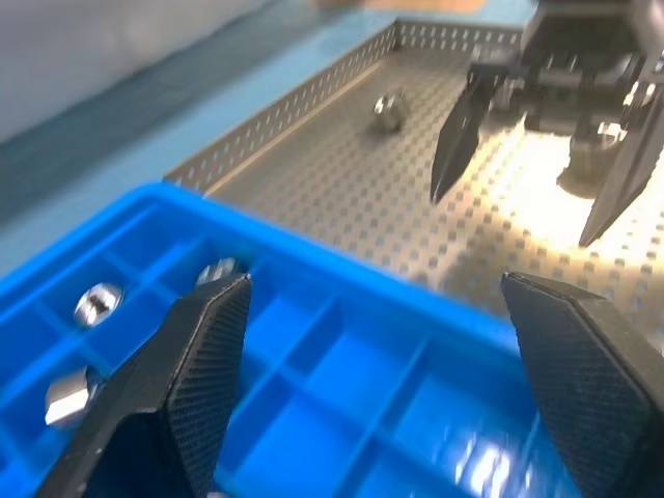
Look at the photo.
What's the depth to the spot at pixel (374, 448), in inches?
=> 7.1 inches
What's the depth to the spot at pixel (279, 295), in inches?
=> 10.6 inches
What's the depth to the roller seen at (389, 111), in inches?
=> 15.9 inches
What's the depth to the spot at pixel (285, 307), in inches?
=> 10.5 inches
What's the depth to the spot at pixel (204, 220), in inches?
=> 10.7 inches
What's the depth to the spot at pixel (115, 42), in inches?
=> 22.8 inches
